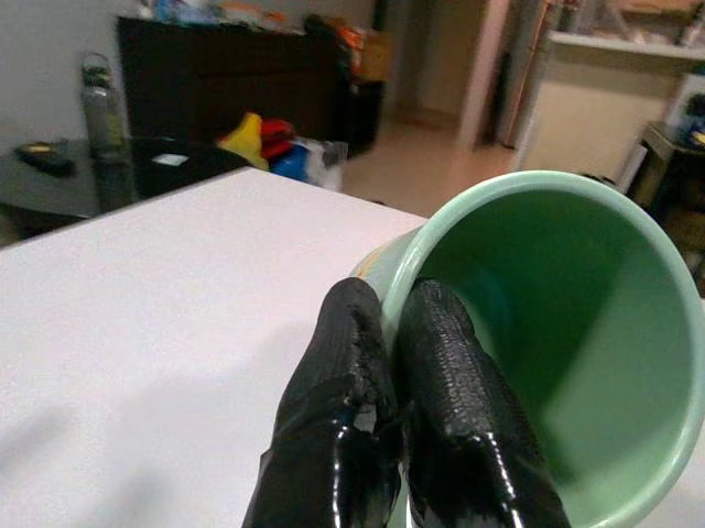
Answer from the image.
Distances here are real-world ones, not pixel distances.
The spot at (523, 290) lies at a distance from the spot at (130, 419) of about twenty-five centimetres.
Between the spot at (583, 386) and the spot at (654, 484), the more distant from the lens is the spot at (583, 386).
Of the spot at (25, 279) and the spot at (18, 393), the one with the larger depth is the spot at (25, 279).
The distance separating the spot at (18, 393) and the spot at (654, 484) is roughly thirty-four centimetres.
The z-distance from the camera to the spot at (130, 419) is twenty-eight centimetres.
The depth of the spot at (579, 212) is ten centimetres.
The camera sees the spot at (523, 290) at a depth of fifteen centimetres.
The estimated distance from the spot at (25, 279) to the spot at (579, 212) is forty-four centimetres.
